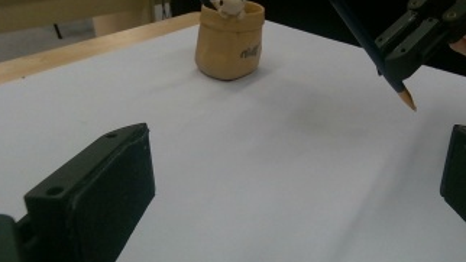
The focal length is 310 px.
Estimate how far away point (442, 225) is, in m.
0.23
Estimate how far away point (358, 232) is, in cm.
21.6
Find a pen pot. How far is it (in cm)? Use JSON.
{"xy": [229, 41], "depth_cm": 34.9}
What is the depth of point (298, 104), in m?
0.35
